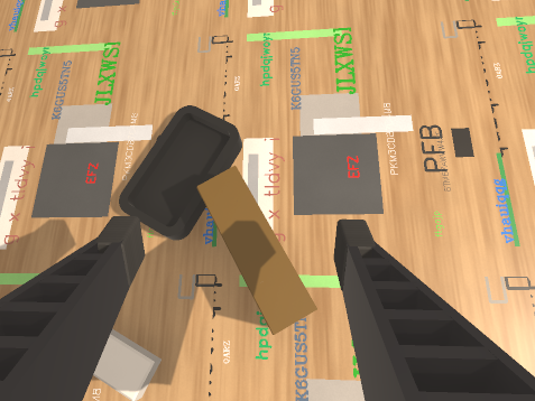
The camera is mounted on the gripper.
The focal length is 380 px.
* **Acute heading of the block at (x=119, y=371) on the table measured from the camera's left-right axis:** 27 degrees
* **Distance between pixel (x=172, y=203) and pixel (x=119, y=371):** 88 millimeters
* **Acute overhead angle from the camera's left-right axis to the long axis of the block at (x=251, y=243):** 61 degrees
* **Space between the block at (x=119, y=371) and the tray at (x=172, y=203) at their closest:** 55 millimeters
